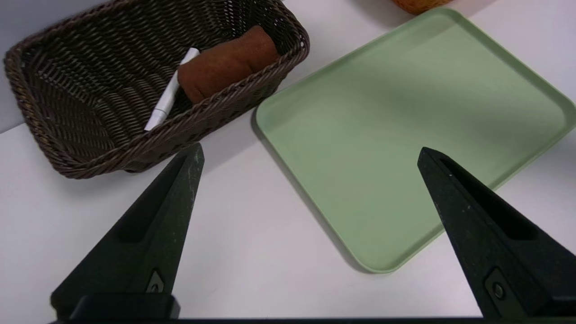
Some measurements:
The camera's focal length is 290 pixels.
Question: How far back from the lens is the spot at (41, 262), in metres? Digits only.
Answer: 0.331

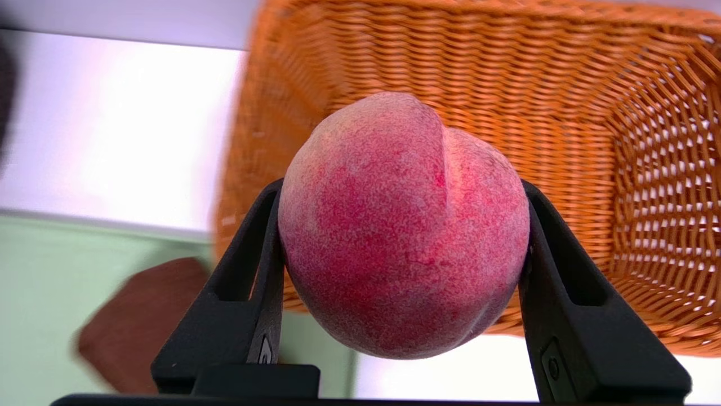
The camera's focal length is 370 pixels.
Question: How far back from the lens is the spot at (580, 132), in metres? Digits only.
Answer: 0.276

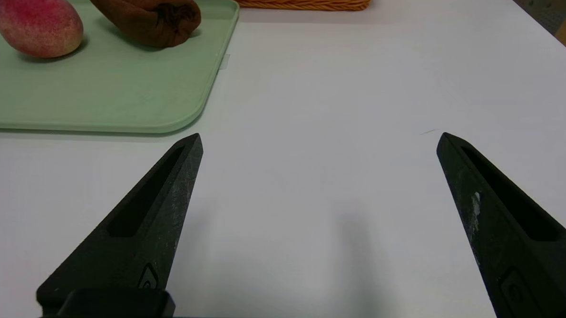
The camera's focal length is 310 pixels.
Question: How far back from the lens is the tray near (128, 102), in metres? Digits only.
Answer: 0.291

